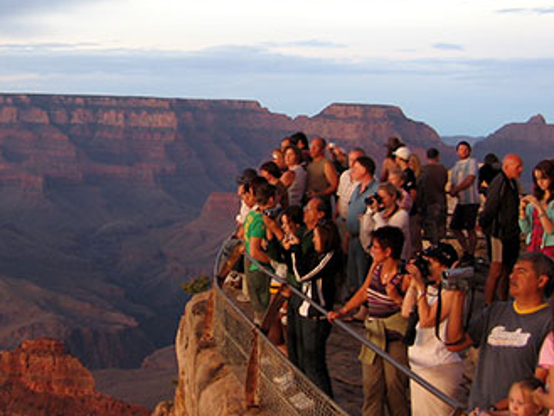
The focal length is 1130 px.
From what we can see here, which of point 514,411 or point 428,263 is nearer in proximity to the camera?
point 514,411

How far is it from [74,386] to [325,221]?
33.4 m

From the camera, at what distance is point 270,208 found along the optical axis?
11.1m

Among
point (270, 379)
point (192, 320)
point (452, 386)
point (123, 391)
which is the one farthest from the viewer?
point (123, 391)

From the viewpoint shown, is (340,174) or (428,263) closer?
(428,263)

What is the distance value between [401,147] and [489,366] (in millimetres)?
9649

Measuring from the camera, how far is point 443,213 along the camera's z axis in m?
16.2

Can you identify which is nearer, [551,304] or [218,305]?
[551,304]

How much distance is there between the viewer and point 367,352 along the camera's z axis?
8.36 meters

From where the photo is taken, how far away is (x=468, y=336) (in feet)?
25.0

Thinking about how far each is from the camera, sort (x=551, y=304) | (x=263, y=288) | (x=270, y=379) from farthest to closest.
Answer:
(x=263, y=288) > (x=270, y=379) > (x=551, y=304)

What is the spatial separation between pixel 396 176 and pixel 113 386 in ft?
166

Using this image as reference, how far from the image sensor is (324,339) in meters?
9.30

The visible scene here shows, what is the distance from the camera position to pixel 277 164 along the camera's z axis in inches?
566

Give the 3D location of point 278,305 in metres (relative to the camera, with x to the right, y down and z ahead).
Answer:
(0.01, 0.84, 9.82)

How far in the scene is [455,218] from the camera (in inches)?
566

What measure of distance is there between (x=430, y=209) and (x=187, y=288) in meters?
6.80

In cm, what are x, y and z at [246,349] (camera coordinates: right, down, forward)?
(-28, 132, 1063)

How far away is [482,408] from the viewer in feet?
22.5

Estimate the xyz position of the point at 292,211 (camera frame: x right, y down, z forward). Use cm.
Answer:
(13, 3, 993)

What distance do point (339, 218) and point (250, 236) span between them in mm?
4335

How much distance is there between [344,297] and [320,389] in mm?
5178

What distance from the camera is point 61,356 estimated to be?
42.7 meters
